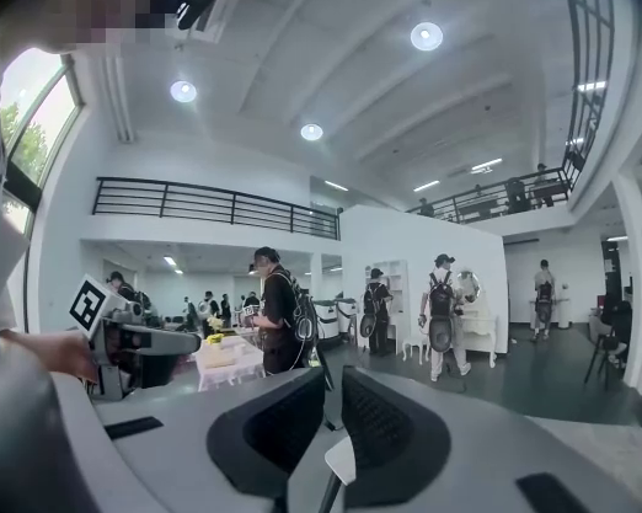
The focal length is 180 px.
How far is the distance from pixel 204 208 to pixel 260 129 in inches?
110.66

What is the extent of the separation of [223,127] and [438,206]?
6423 mm

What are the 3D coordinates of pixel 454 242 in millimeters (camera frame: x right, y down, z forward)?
(2490, -292, 2995)

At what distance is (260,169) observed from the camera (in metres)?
4.532

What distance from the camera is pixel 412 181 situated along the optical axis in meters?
7.191

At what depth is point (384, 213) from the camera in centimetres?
429.2

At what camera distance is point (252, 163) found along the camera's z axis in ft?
14.553

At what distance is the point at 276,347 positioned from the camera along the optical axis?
4.119ft

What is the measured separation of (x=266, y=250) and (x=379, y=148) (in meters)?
6.038

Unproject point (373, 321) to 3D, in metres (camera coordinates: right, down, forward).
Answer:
(1.059, 1.325, 3.531)

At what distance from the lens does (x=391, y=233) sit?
4.078 meters

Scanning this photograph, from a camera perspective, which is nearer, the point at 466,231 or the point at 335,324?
the point at 466,231

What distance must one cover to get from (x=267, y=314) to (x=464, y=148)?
25.129 ft

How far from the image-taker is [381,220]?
170.30 inches

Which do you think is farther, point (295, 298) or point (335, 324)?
point (335, 324)

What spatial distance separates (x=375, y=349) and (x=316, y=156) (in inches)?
225.13

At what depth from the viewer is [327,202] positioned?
23.681ft

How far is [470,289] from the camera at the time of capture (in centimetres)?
264.0

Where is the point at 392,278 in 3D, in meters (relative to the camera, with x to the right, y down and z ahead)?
(1.550, 0.468, 3.794)

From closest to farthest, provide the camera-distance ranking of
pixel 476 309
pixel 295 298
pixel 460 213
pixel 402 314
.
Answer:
pixel 295 298 → pixel 476 309 → pixel 402 314 → pixel 460 213

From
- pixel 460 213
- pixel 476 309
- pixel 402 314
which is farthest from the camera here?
pixel 460 213

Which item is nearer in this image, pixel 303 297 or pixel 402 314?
pixel 303 297

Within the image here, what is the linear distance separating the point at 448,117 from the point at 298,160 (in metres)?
4.626
